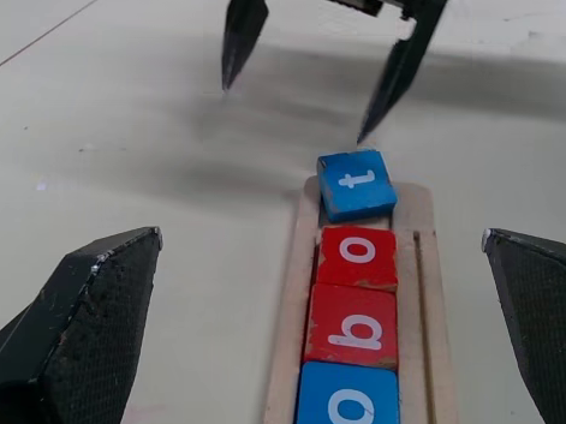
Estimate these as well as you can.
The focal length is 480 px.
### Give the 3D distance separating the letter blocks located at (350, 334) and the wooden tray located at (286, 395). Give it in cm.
Approximately 2.9 cm

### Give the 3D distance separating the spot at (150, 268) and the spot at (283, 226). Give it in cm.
Approximately 12.0 cm

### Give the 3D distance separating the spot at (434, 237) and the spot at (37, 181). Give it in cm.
Approximately 18.9 cm

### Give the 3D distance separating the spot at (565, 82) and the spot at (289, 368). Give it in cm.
Approximately 27.7 cm

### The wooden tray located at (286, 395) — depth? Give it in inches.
Approximately 6.1 in

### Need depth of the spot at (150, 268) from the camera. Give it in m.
Approximately 0.098 m

